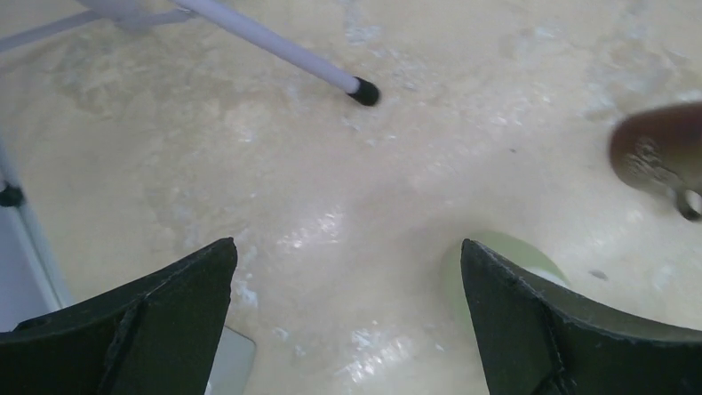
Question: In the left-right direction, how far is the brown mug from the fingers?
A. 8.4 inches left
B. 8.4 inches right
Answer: B. 8.4 inches right

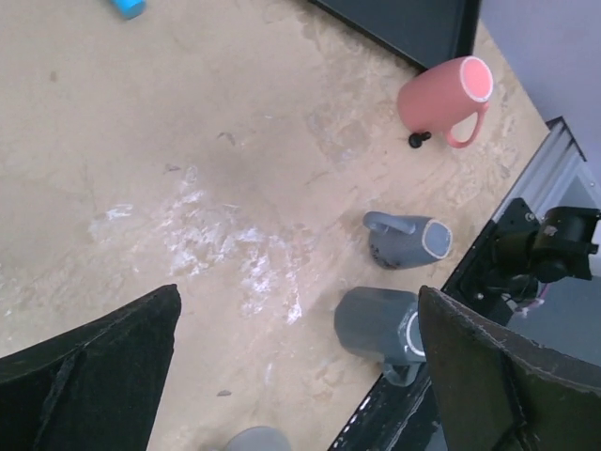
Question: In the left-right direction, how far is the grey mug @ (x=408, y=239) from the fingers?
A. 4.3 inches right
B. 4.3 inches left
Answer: A. 4.3 inches right

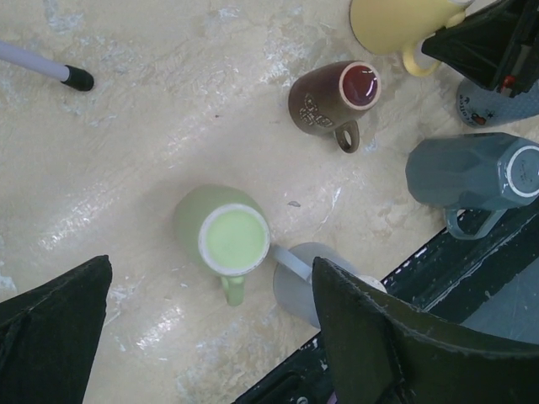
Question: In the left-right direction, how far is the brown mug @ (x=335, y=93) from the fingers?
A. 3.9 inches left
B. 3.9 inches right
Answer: B. 3.9 inches right

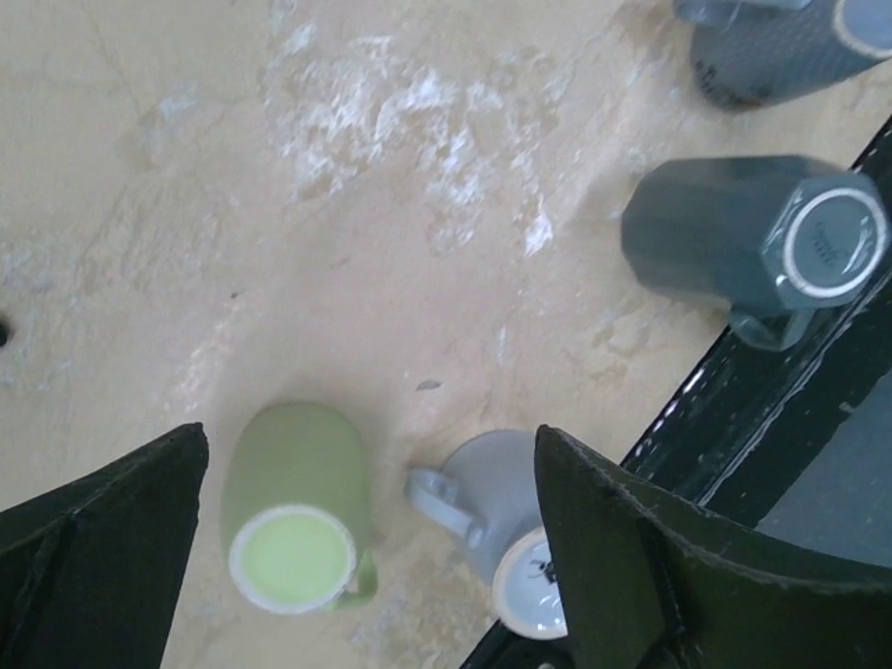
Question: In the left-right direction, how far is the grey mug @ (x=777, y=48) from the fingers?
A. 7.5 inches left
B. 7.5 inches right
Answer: B. 7.5 inches right

